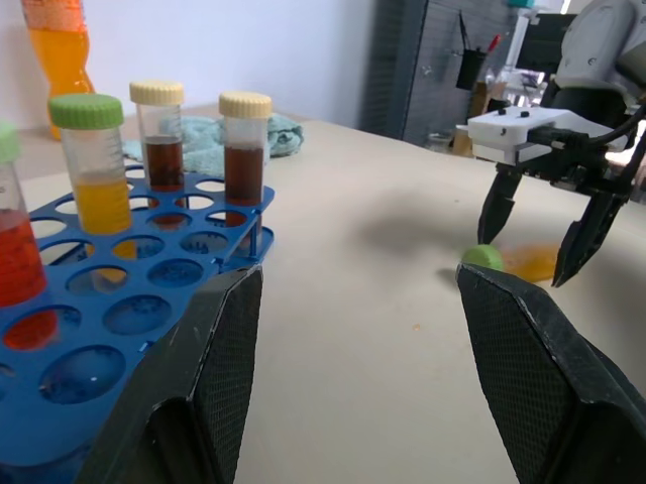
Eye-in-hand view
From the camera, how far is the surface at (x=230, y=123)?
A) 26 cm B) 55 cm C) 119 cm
A) 26 cm
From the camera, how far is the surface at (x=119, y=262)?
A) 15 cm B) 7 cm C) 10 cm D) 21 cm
D) 21 cm
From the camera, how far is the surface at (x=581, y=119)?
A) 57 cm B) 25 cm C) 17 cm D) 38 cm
B) 25 cm
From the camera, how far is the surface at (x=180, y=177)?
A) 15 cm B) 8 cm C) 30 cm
C) 30 cm
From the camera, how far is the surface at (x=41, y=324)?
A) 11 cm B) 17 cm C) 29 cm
B) 17 cm
